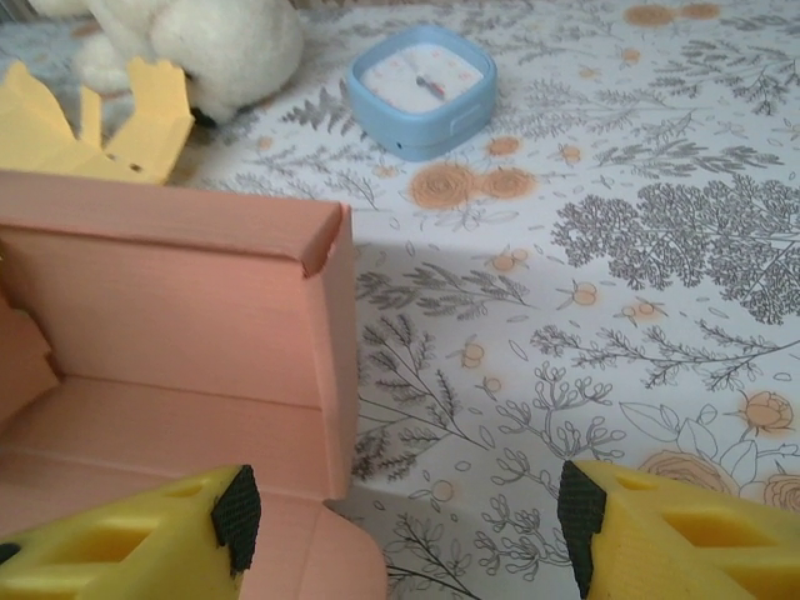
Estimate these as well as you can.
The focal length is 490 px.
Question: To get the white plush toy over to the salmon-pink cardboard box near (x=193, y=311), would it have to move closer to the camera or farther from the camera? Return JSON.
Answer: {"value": "closer"}

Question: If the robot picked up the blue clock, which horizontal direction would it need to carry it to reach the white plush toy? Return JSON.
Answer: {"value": "left"}

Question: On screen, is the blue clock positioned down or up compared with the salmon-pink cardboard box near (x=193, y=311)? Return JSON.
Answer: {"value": "up"}

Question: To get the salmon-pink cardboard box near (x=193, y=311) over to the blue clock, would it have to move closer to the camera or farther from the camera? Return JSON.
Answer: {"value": "farther"}

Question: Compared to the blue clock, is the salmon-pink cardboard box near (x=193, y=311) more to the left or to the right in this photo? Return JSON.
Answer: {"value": "left"}

